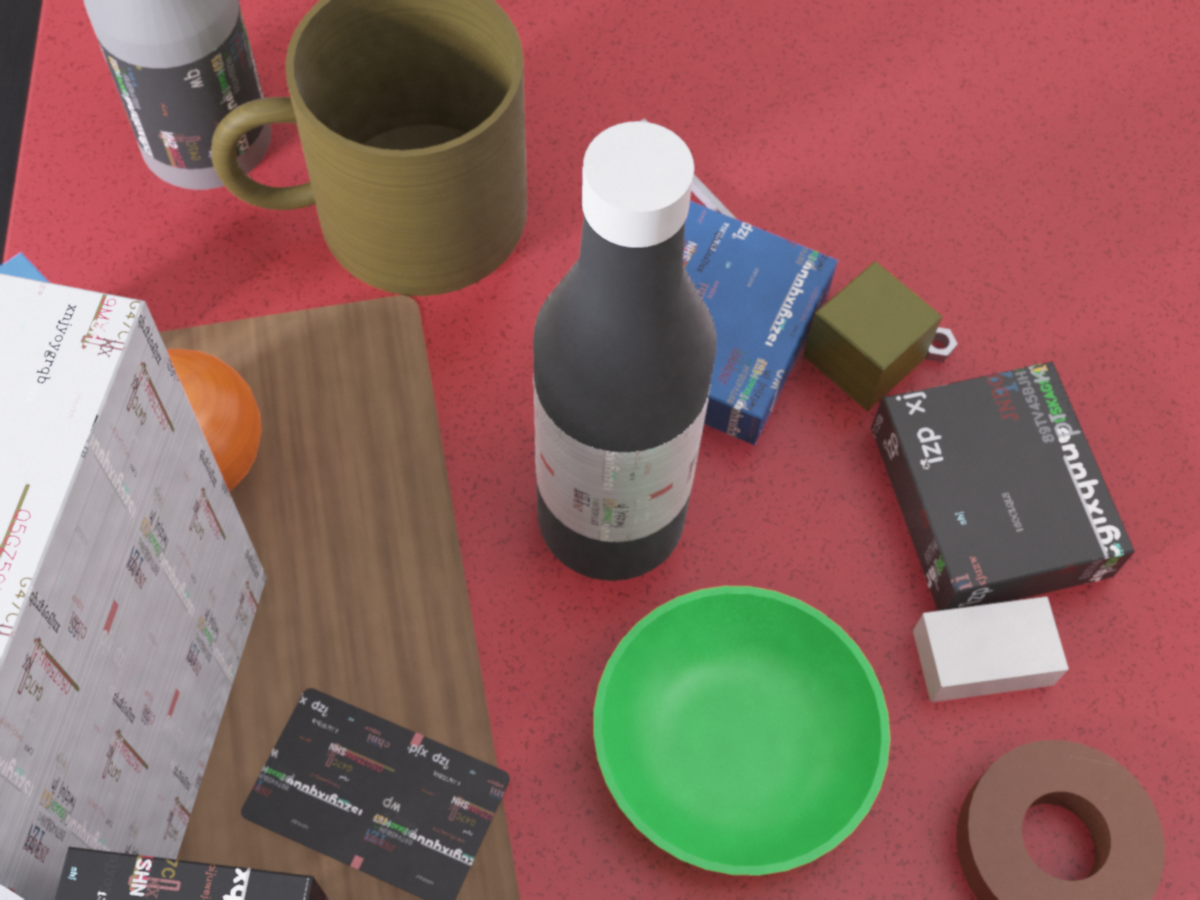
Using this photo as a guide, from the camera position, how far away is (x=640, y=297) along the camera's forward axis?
1.514 feet

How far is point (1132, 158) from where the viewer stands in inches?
28.43

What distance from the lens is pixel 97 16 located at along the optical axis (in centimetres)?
61.8

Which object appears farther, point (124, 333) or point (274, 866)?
point (274, 866)

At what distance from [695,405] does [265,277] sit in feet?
0.822

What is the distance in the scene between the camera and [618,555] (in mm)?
600

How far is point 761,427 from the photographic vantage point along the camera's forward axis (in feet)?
2.116

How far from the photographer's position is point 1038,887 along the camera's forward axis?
1.823 ft

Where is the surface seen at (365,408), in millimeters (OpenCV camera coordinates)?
(-97, -17, 653)

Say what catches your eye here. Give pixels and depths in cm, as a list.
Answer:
- mug [401,103]: 70.0 cm
- box [999,488]: 61.4 cm

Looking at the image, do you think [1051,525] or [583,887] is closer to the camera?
[583,887]

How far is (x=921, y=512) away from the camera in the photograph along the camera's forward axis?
0.614 metres

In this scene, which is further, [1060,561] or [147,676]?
[1060,561]

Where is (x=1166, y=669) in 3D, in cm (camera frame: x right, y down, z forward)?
(22.1, 8.5, 61.3)

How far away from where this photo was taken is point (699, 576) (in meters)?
0.625

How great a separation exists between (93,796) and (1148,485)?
426 mm

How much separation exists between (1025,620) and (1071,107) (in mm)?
268

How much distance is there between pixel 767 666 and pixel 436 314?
8.19 inches
